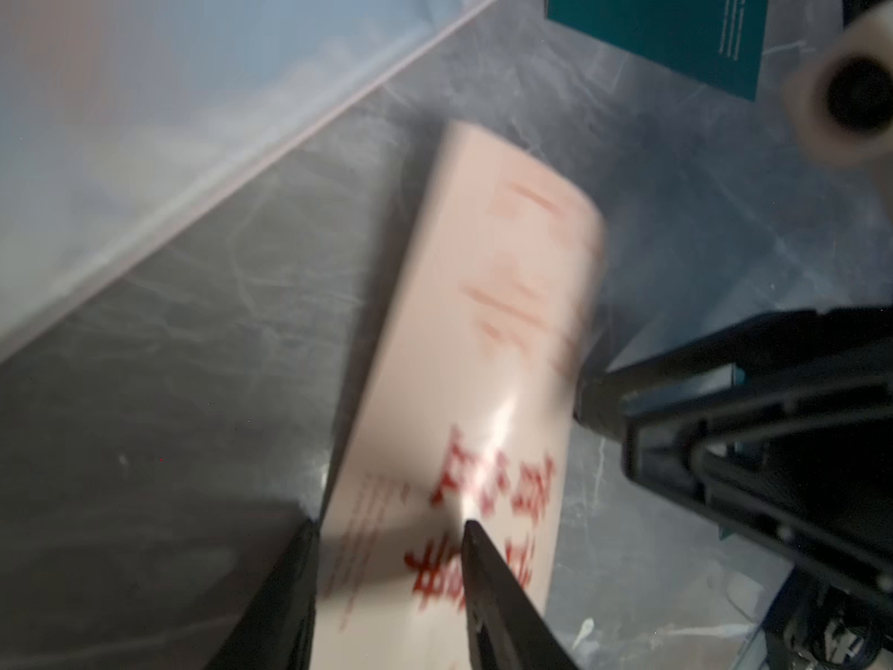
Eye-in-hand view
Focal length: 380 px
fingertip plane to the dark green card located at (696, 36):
0.127 m
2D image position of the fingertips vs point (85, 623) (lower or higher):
higher
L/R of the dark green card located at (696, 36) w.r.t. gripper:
right
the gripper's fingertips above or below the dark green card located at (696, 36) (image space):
below
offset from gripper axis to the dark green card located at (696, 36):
right 0.125 m; up 0.119 m
